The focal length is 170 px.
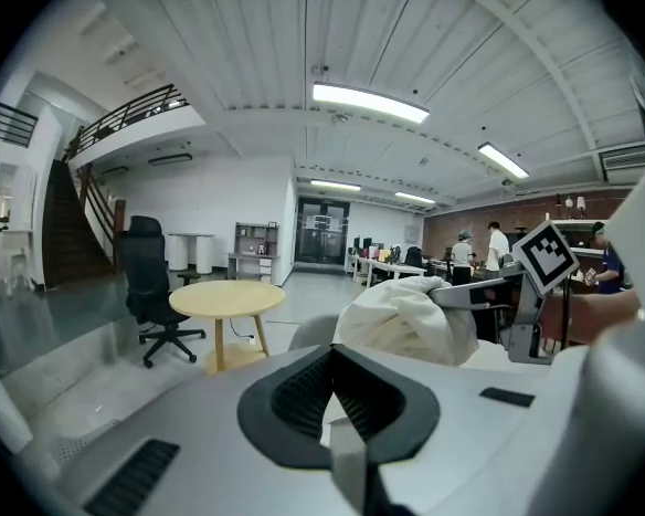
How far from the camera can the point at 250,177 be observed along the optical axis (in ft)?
10.43

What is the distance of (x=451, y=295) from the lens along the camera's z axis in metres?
0.18

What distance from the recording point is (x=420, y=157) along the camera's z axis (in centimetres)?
269.0

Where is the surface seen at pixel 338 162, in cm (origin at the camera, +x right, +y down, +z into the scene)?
(35.2, -217.1, 352.4)

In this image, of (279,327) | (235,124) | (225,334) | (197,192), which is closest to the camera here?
(225,334)

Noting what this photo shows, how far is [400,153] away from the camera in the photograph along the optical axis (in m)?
2.71

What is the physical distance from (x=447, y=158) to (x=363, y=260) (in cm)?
281.9

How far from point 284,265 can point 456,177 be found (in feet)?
14.84

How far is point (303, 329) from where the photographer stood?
478 mm

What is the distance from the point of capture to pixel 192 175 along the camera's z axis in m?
3.02

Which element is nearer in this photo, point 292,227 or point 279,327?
point 279,327

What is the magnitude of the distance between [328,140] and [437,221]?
14.928ft

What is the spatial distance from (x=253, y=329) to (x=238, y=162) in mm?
3325

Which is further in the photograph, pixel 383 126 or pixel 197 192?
pixel 197 192

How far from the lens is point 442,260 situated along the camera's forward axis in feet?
15.24

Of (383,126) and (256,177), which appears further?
(256,177)

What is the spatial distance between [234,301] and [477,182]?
5049 mm

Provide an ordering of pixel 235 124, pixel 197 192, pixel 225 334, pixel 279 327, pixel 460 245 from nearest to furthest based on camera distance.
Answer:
pixel 225 334, pixel 279 327, pixel 235 124, pixel 460 245, pixel 197 192

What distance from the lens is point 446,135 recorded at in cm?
187.3

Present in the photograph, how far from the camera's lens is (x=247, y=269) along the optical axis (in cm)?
331.3

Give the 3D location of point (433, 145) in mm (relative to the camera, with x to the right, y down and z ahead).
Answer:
(1763, -1836, 2099)

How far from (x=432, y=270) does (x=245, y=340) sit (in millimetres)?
5246

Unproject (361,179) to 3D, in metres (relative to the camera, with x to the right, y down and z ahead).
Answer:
(1.008, -2.051, 4.073)
